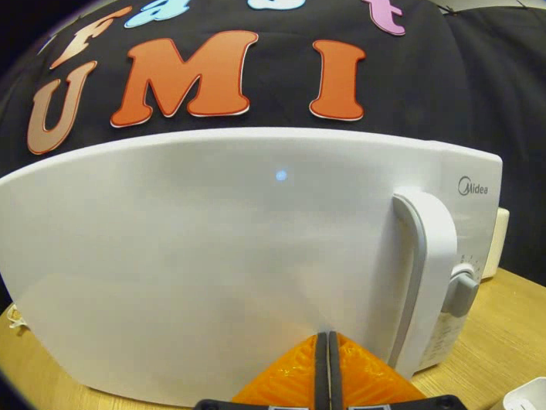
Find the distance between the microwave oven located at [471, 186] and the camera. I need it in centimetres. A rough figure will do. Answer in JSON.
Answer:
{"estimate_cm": 12}
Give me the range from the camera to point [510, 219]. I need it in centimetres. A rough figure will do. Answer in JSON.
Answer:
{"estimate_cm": 55}
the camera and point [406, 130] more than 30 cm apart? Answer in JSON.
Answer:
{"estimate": true}
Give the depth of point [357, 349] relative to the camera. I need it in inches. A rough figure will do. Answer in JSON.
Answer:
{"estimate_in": 4}
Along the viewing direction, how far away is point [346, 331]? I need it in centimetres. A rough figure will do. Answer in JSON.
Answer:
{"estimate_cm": 13}
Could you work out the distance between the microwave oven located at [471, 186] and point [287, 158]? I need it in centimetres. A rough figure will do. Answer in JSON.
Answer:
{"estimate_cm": 12}
